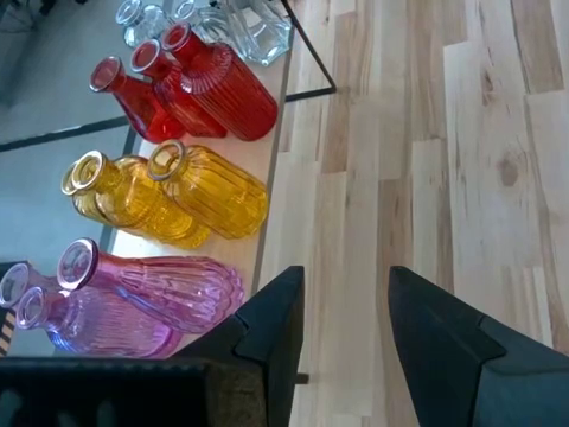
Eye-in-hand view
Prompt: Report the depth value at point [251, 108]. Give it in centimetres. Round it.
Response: I'd estimate 38 centimetres.

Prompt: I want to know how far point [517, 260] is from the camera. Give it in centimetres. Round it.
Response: I'd estimate 39 centimetres.

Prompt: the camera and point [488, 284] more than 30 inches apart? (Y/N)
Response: N.

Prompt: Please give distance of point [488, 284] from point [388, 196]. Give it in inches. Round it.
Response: roughly 6 inches

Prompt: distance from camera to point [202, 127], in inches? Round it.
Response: About 17 inches from the camera.

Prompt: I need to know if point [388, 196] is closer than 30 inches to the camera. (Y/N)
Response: Y.

